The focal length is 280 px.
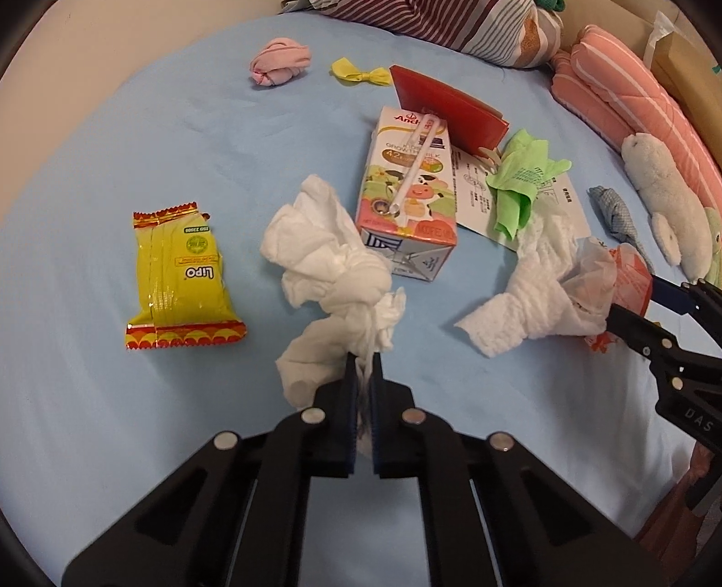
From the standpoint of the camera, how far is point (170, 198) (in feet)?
0.533

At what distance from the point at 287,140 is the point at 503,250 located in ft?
0.593

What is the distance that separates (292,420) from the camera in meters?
0.074

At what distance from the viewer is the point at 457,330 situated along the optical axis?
0.489 feet

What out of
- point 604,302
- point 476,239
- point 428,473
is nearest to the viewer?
point 428,473

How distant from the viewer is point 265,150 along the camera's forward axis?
0.610 ft

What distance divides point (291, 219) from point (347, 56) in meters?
0.310

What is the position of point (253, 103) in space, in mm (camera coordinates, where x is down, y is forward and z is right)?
(-182, 211, -104)

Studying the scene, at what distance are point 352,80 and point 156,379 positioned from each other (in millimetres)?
307

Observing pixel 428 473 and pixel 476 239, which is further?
pixel 476 239

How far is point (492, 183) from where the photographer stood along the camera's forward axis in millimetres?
198

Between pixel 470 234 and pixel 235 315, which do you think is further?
pixel 470 234

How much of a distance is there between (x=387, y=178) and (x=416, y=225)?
0.107ft

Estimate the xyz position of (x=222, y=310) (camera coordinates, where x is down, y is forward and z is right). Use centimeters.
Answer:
(0.9, 12.6, -6.8)

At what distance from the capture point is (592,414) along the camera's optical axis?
136mm

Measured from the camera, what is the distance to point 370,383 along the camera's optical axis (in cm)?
9.5

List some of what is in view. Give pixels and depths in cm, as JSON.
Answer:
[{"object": "white crumpled tissue", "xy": [326, 251], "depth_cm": 12.1}]

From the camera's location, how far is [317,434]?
2.82 inches
